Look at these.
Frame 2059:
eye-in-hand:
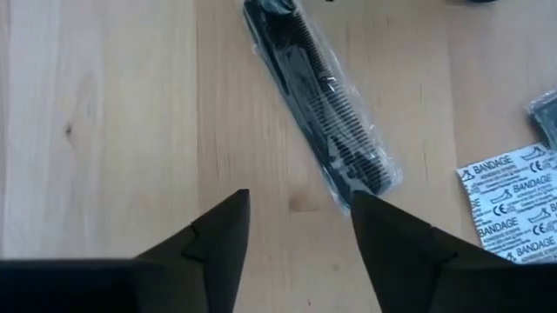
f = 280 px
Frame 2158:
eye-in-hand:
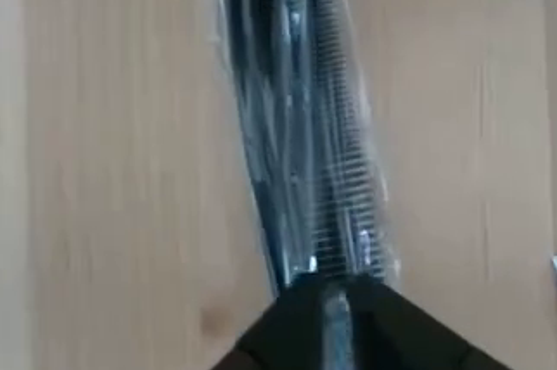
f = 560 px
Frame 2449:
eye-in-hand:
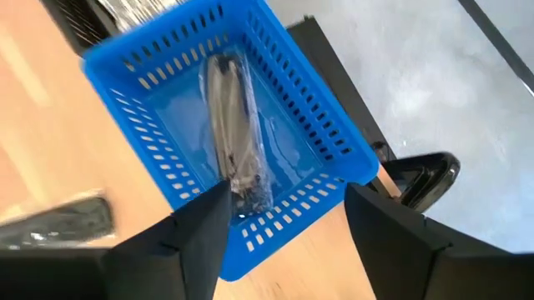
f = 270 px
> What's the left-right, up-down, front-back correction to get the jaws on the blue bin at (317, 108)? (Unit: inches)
In the tool frame, the blue bin at (317, 108) is offset from the fingertips by 0.9 inches right, 0.7 inches up and 3.3 inches forward.
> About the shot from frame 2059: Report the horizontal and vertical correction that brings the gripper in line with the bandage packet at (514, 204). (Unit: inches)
The gripper is lined up with the bandage packet at (514, 204) once it moves 4.7 inches right and 1.0 inches down.
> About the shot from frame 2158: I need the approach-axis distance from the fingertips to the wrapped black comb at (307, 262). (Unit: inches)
The forward offset of the wrapped black comb at (307, 262) from the gripper's fingertips along the gripper's axis is 1.4 inches.
